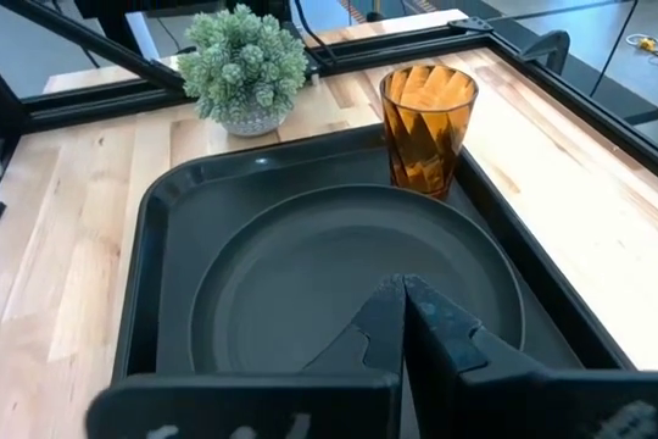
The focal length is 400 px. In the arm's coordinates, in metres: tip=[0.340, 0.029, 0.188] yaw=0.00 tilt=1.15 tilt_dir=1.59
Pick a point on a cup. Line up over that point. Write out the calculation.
Cup: at (428, 92)
Going straight down, the gripper lands: below the image
Offset right in the image ≈ 0.048 m
Offset up in the image ≈ 0.319 m
Image right, in the arm's axes = (cos(yaw), sin(yaw)) = (cos(0.00), sin(0.00)) = (1.000, 0.000)
Image up, in the arm's axes = (-sin(yaw), cos(yaw)) = (0.000, 1.000)
Move = offset right * image right + offset up * image up = 0.048 * (1.000, 0.000) + 0.319 * (0.000, 1.000) = (0.048, 0.319) m
New position = tip + move = (0.340, 0.029) + (0.048, 0.319) = (0.388, 0.348) m
Length of the move = sqrt(0.048^2 + 0.319^2) = 0.323 m
Lined up to begin with (within 0.02 m)? 0.323 >= 0.02, so no
